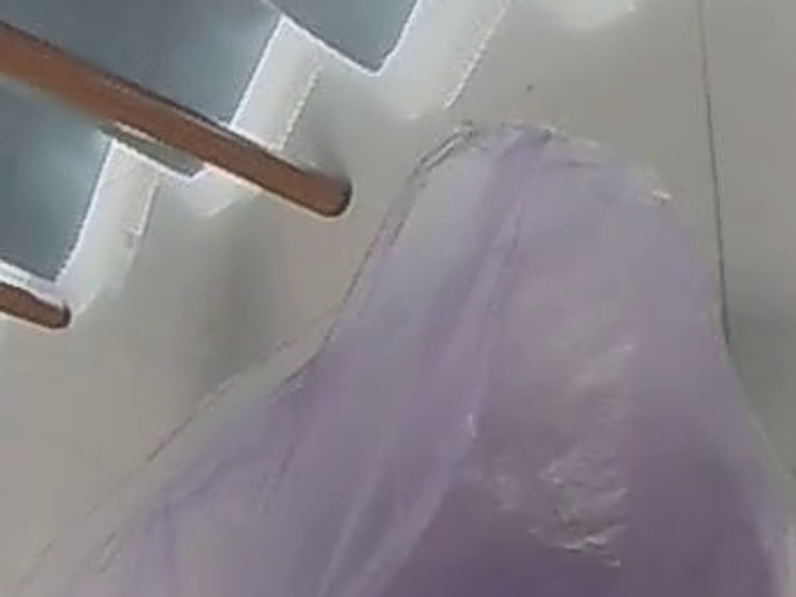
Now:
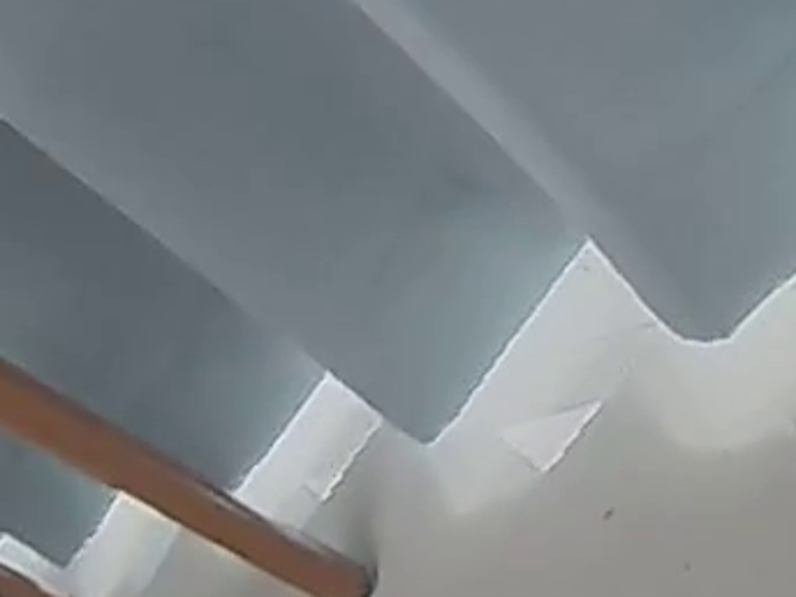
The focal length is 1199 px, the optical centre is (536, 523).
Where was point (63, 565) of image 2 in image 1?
[52, 277]
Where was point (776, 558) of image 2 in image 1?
[662, 82]
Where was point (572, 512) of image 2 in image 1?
[501, 96]
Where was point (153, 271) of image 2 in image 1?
out of view
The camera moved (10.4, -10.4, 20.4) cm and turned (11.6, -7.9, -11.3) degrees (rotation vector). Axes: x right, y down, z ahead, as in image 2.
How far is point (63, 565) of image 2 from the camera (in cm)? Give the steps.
In image 1: (52, 277)
Lens distortion: too large to triangulate
Depth by eye: about 87.3 cm
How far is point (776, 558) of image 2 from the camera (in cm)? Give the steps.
In image 1: (662, 82)
Lens distortion: too large to triangulate
Depth by eye: about 48.0 cm
